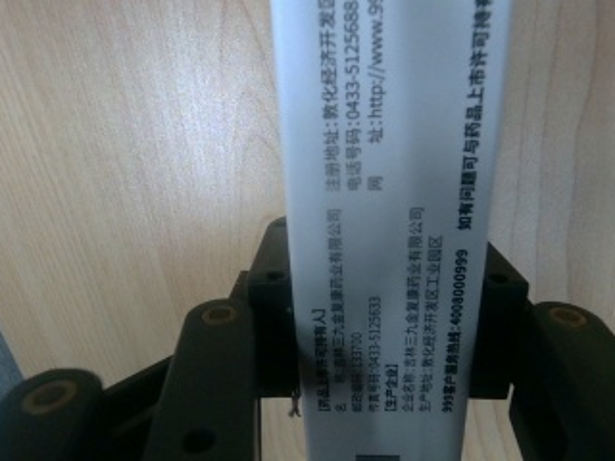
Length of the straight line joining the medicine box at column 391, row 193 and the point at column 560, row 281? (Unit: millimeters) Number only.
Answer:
137
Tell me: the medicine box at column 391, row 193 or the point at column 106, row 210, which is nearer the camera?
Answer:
medicine box at column 391, row 193
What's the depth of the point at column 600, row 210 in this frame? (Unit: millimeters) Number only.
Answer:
150
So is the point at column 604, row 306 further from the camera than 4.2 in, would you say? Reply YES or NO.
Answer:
YES
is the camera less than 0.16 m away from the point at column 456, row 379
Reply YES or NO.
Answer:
YES
